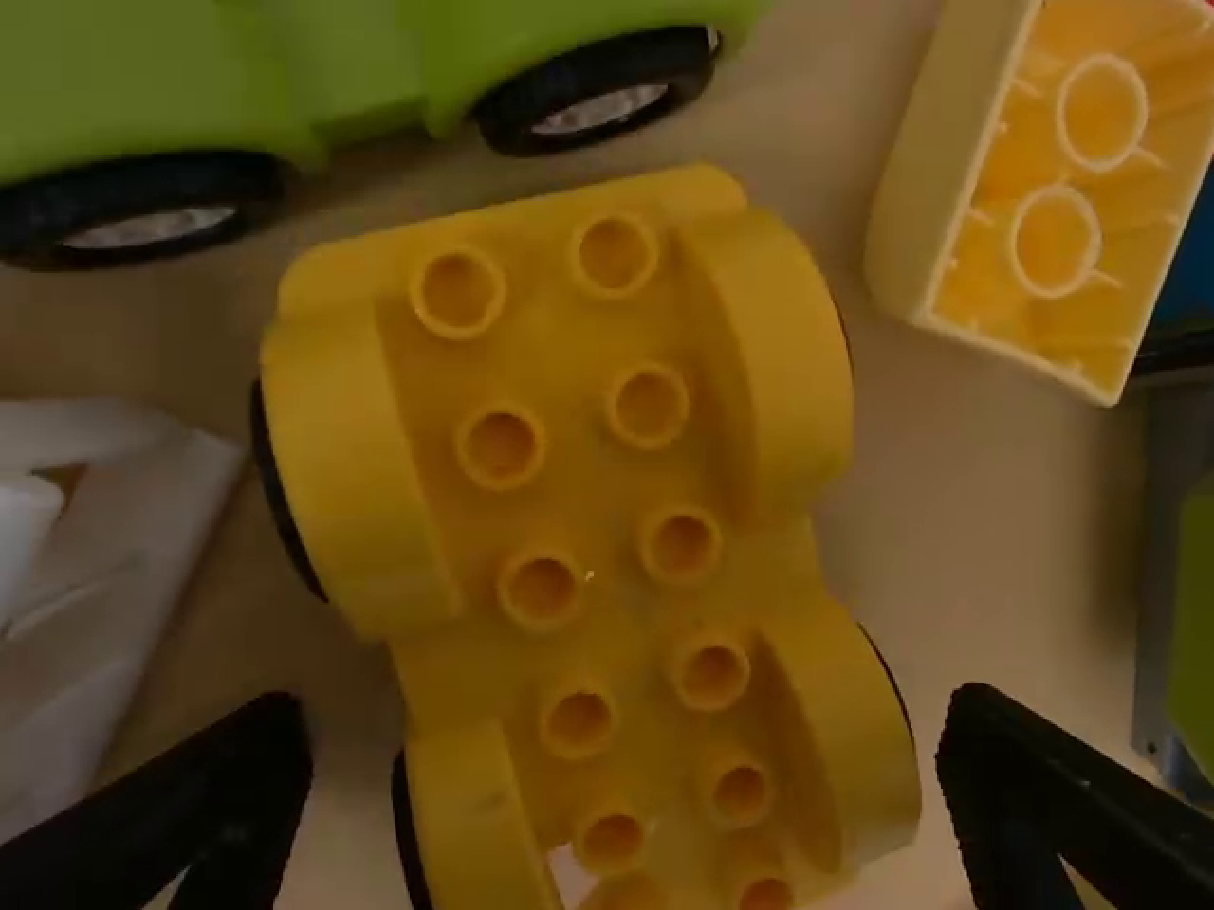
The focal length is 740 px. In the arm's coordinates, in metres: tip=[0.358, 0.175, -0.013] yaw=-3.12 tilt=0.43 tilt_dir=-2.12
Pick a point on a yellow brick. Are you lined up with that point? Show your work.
Yellow brick: at (1063, 190)
Where the gripper would land: (626, 730)
Gap right in the picture ≈ 0.054 m
Gap up in the picture ≈ 0.068 m
Picture right, in the arm's axes = (cos(yaw), sin(yaw)) = (cos(-3.12), sin(-3.12)) = (-1.000, -0.022)
Picture up, in the arm's axes = (-sin(yaw), cos(yaw)) = (0.022, -1.000)
Move = gap right × picture right + gap up × picture up = 0.054 × (-1.000, -0.022) + 0.068 × (0.022, -1.000) = (-0.053, -0.069) m
New position = tip + move = (0.358, 0.175) + (-0.053, -0.069) = (0.305, 0.106) m
Distance to move = √((-0.053)² + (-0.069)²) = 0.087 m
Lined up (within 0.02 m)? 0.087 ≥ 0.02, so no
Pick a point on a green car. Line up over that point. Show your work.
Green car: at (342, 76)
Where the gripper would land: (626, 730)
Gap right in the picture ≈ -0.030 m
Gap up in the picture ≈ 0.074 m
Picture right, in the arm's axes = (cos(yaw), sin(yaw)) = (cos(-3.12), sin(-3.12)) = (-1.000, -0.022)
Picture up, in the arm's axes = (-sin(yaw), cos(yaw)) = (0.022, -1.000)
Move = gap right × picture right + gap up × picture up = -0.030 × (-1.000, -0.022) + 0.074 × (0.022, -1.000) = (0.032, -0.073) m
New position = tip + move = (0.358, 0.175) + (0.032, -0.073) = (0.390, 0.102) m
Distance to move = √(0.032² + (-0.073)²) = 0.080 m
Lined up to begin with (within 0.02 m)? 0.080 ≥ 0.02, so no
